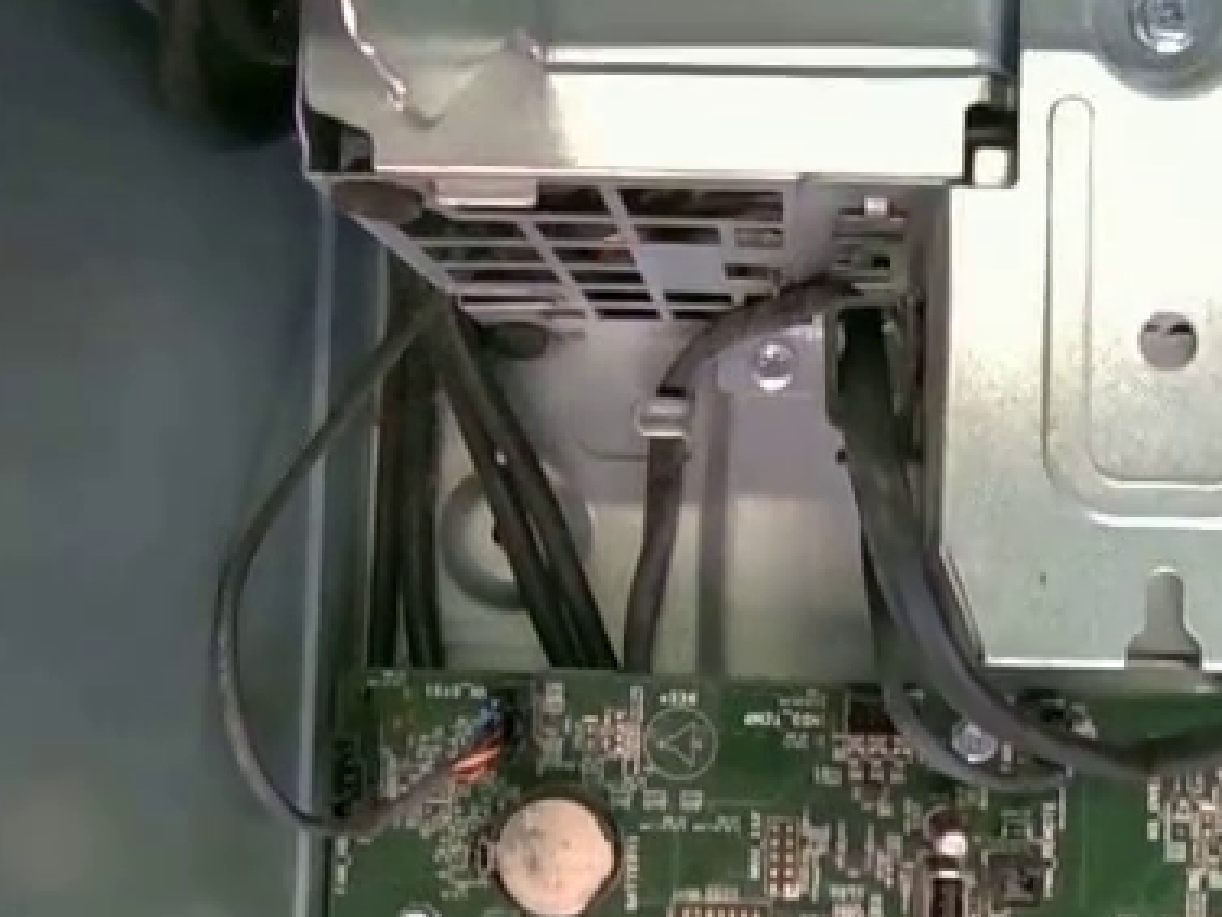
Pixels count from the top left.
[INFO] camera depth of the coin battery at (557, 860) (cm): 22
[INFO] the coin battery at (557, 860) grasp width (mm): 21
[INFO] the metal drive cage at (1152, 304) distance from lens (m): 0.14
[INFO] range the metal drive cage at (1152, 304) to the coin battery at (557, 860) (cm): 13
